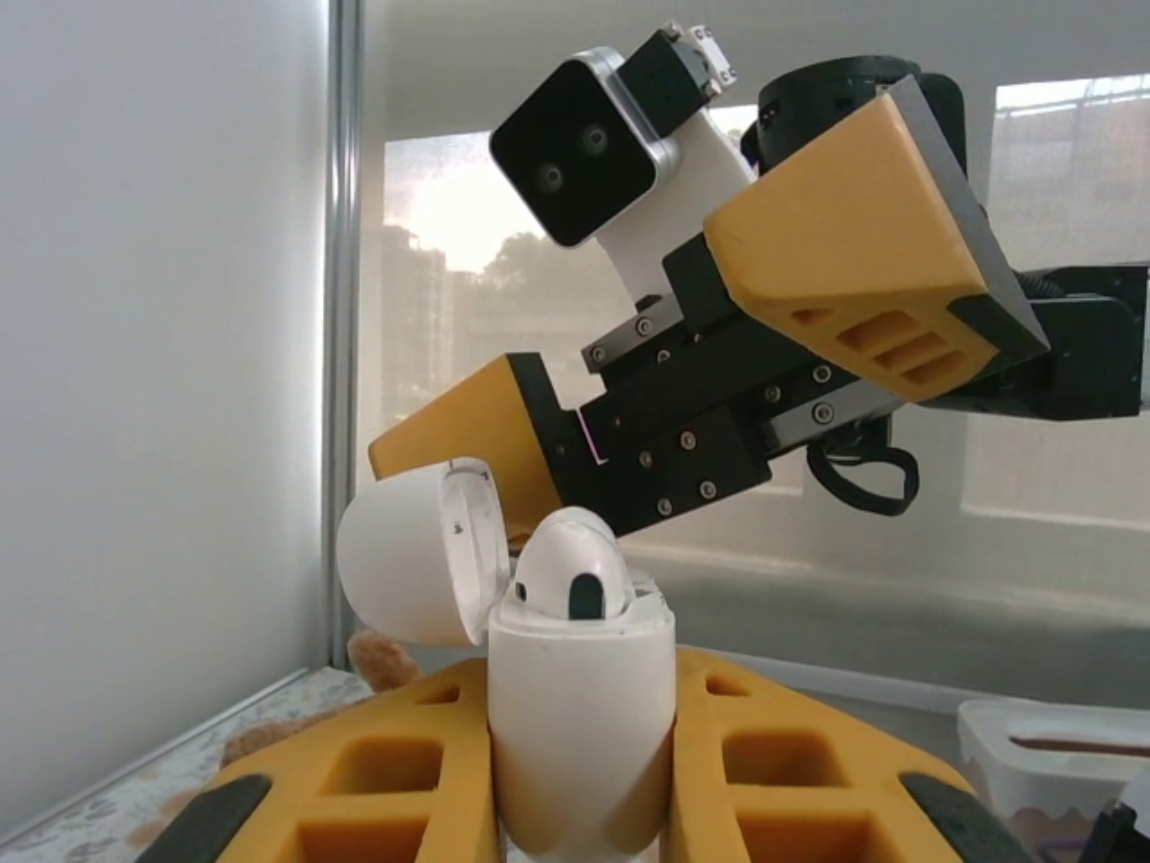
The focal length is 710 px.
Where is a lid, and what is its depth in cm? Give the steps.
Pixel: (421, 540)
Edges: (404, 473), (442, 644)
Size in the image = sqrt((442 - 404)**2 + (644 - 473)**2) = 175 px
Physical size ~ 2.3 cm
Distance = focal length * physical size / size in the image = 710 * 2.3 / 175 = 9.3 cm
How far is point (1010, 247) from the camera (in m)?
0.682
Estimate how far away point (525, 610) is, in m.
0.080
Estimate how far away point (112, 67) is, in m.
0.622
